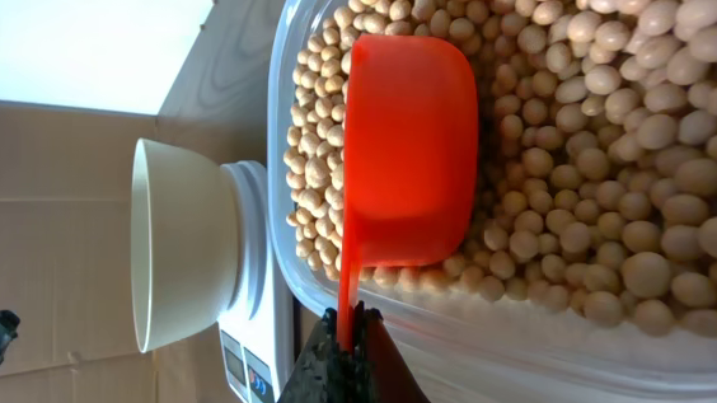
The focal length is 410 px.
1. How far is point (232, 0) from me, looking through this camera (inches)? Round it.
~18 in
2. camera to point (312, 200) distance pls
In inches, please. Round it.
~5 in
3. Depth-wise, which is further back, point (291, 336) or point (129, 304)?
Point (129, 304)
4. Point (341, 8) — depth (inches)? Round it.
~5 in
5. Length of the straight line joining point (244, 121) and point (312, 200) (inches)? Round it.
~12 in
